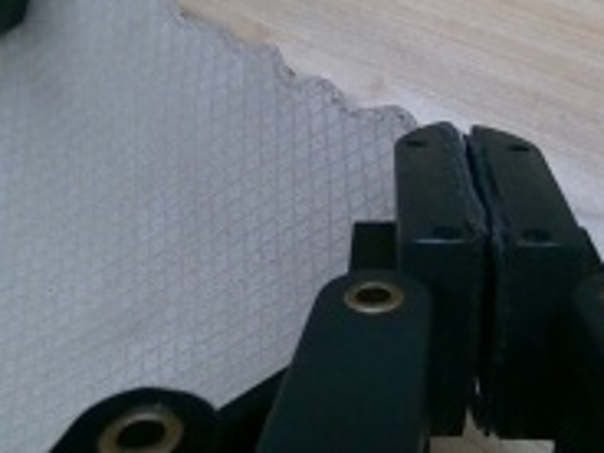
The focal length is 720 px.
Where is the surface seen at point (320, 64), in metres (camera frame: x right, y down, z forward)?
(0.005, -0.037, 0.163)

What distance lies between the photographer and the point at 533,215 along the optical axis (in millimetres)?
78

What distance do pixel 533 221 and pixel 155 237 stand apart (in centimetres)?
8.2

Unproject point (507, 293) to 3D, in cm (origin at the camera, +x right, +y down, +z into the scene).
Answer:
(2.2, 0.7, 7.5)

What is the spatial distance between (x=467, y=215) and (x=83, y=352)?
8.2cm

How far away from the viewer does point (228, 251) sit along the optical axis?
5.27 inches

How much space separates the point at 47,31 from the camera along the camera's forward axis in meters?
0.14

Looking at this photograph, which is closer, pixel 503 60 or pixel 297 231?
pixel 297 231

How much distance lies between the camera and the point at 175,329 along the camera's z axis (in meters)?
0.13

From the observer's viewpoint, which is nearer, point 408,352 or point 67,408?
point 408,352

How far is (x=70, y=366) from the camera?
0.13m

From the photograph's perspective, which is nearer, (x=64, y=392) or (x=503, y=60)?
(x=64, y=392)

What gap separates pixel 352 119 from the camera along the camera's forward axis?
0.12 meters

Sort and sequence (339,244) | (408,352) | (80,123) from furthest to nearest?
(80,123) > (339,244) > (408,352)

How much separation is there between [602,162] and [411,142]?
0.06 metres

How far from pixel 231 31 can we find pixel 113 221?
58 millimetres

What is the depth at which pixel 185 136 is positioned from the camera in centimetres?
13.6

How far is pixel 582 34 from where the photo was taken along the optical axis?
151 mm

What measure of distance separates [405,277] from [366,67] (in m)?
0.10

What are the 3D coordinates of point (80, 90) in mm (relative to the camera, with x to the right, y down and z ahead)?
(-42, -26, 142)

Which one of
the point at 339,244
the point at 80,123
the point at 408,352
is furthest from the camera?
the point at 80,123

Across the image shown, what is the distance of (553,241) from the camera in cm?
7.3
